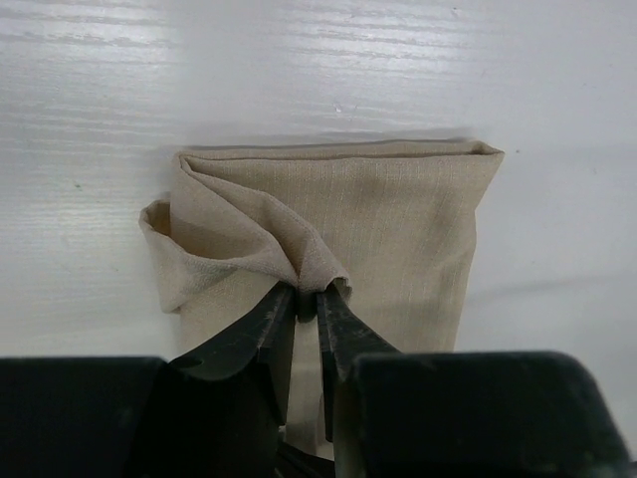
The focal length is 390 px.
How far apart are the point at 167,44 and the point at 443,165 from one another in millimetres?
136

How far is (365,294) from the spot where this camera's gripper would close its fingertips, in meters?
0.085

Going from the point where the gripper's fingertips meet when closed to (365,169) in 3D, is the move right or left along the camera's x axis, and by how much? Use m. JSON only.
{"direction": "right", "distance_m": 0.027}

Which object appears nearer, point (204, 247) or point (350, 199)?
point (204, 247)

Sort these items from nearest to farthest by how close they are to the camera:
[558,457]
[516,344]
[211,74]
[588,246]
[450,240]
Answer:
[558,457] < [211,74] < [450,240] < [588,246] < [516,344]

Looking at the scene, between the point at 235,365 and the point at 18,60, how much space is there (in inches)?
5.97

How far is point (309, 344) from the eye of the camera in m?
0.228

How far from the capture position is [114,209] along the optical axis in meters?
0.177

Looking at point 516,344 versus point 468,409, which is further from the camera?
point 516,344

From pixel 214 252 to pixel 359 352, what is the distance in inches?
4.35

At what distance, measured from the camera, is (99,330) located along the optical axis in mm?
204

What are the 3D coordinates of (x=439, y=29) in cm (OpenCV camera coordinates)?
(5.4, -9.8, 17.7)

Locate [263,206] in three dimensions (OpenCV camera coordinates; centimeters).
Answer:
(-2.6, -1.7, 17.3)

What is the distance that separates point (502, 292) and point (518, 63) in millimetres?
147

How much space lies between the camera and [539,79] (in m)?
0.201

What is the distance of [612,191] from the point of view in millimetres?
250

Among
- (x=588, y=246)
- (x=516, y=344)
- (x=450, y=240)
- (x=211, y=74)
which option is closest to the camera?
(x=211, y=74)

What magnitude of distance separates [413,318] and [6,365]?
0.228 metres

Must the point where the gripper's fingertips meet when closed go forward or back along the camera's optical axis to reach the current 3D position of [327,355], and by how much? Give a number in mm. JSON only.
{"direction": "back", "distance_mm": 71}

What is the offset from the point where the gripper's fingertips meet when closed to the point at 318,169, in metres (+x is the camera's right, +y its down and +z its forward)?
(0.005, -0.052, 0.035)

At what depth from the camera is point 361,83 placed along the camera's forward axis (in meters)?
0.179

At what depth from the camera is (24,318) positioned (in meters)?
0.190

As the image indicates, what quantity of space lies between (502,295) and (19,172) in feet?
0.922

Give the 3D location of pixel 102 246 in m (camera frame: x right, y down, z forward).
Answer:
(-0.104, 0.001, 0.184)

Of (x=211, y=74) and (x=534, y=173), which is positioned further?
(x=534, y=173)

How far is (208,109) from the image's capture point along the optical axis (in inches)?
6.61

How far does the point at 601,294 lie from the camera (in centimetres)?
29.7
